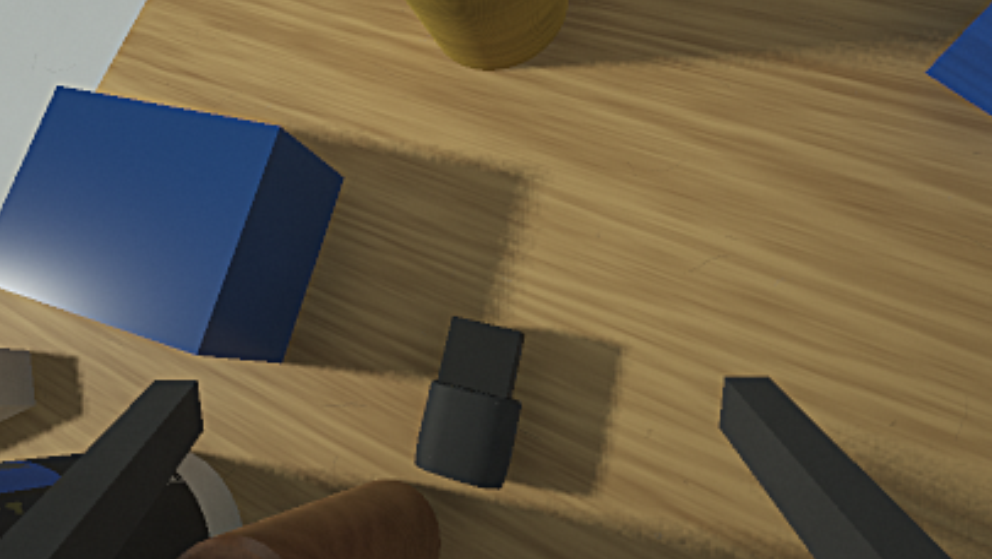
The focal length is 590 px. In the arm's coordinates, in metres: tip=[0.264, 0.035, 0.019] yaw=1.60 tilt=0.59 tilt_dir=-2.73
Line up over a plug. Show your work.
Plug: pixel (473, 405)
Where the gripper would land: (503, 398)
Error right in the image ≈ -0.007 m
Error up in the image ≈ -0.002 m
Image right, in the arm's axes = (cos(yaw), sin(yaw)) = (cos(1.60), sin(1.60)) = (-0.029, 1.000)
Image up, in the arm's axes = (-sin(yaw), cos(yaw)) = (-1.000, -0.029)
Move = error right × image right + error up × image up = -0.007 × (-0.029, 1.000) + (-0.002) × (-1.000, -0.029) = (0.002, -0.007) m
New position = tip + move = (0.264, 0.035) + (0.002, -0.007) = (0.266, 0.028) m
Length of the move = √(0.002² + (-0.007)²) = 0.007 m
Lined up before the move (within 0.02 m)? 0.007 < 0.02, so yes
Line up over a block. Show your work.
Block: pixel (165, 224)
Where the gripper would land: (503, 398)
Error right in the image ≈ -0.086 m
Error up in the image ≈ 0.046 m
Image right, in the arm's axes = (cos(yaw), sin(yaw)) = (cos(1.60), sin(1.60)) = (-0.029, 1.000)
Image up, in the arm's axes = (-sin(yaw), cos(yaw)) = (-1.000, -0.029)
Move = error right × image right + error up × image up = -0.086 × (-0.029, 1.000) + 0.046 × (-1.000, -0.029) = (-0.044, -0.087) m
New position = tip + move = (0.264, 0.035) + (-0.044, -0.087) = (0.220, -0.052) m
Length of the move = √((-0.044)² + (-0.087)²) = 0.097 m
Lined up before the move (within 0.02 m)? 0.097 ≥ 0.02, so no
